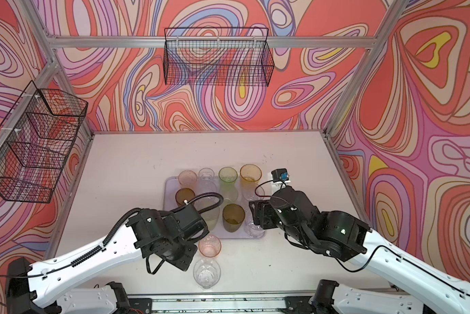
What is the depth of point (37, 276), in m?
0.41
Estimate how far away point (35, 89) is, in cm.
81.5
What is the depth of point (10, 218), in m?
0.75
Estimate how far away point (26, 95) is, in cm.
80.8
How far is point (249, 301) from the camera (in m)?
0.78
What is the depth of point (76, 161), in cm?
116.7
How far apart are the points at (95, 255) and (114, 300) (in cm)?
26.7
